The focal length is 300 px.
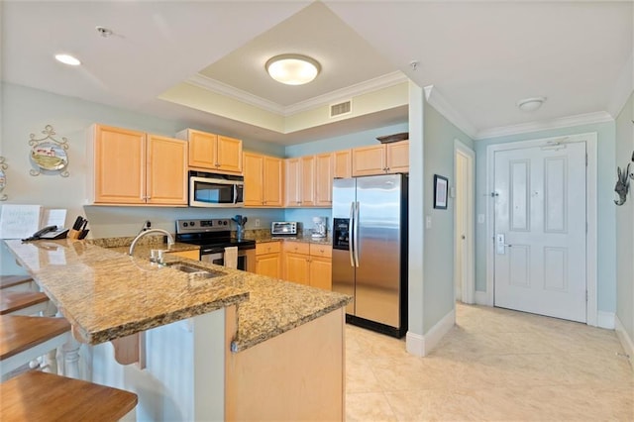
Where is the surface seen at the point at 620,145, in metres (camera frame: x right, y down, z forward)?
(3.05, -0.66, 2.99)

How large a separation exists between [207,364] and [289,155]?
441cm

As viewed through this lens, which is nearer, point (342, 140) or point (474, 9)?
point (474, 9)

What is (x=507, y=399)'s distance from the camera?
2.04 m

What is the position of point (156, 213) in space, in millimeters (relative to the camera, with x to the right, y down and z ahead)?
(-1886, 29, 3490)

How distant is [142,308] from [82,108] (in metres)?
3.18

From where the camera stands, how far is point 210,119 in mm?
3553

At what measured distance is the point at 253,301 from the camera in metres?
1.25

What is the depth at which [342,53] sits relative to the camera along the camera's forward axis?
104 inches

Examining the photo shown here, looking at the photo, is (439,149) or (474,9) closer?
(474,9)

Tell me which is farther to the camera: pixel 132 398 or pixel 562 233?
pixel 562 233

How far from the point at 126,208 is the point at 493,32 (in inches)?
144

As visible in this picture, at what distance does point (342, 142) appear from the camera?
4.36 metres

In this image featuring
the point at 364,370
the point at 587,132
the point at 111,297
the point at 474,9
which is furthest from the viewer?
the point at 587,132

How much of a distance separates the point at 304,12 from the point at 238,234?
2.93 metres

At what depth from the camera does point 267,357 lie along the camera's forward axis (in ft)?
3.26

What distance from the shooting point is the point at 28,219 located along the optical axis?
257 centimetres

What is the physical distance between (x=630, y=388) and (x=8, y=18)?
474cm

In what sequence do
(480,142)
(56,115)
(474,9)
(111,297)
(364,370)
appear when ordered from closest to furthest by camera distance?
1. (111,297)
2. (474,9)
3. (364,370)
4. (56,115)
5. (480,142)

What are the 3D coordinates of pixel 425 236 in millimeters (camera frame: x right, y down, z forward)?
(993, 231, 2727)

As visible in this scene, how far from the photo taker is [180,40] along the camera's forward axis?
1945 millimetres

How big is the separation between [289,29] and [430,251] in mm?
2260

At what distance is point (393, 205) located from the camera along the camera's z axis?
9.77 ft
